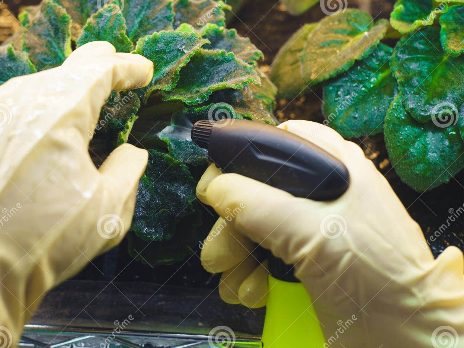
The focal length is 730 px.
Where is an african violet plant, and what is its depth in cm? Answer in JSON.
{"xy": [147, 111], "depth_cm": 55.8}
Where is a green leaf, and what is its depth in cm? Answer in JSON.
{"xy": [210, 76], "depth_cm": 53.4}
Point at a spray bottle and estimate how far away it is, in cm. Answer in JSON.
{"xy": [298, 181], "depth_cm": 44.0}
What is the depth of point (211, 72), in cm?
53.5
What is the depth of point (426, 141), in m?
0.59
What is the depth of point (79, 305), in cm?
58.9
